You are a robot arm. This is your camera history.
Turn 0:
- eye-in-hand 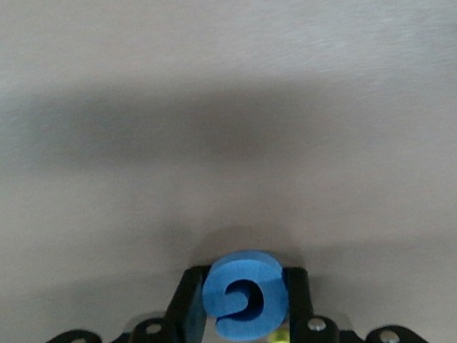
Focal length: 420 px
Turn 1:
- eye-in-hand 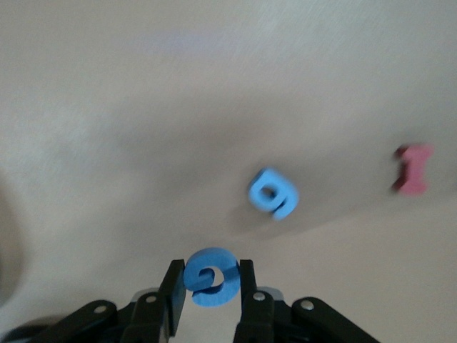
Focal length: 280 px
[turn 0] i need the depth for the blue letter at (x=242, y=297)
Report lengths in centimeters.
14.8 cm.

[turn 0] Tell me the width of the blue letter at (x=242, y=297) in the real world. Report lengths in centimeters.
3.0 cm.

